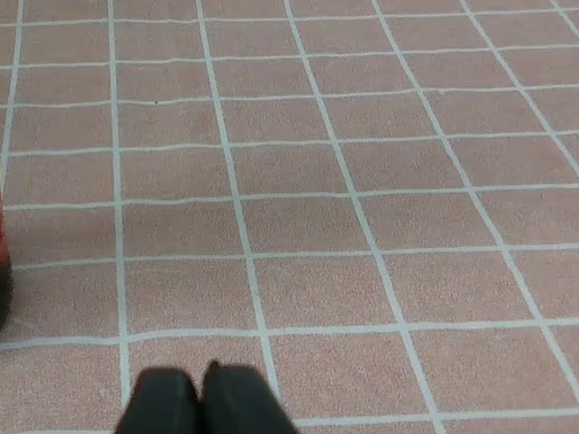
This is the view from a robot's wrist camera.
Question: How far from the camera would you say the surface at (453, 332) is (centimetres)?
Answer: About 39.0 cm from the camera.

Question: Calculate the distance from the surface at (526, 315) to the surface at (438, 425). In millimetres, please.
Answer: Close to 70 mm.

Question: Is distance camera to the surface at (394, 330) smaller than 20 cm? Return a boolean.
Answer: False

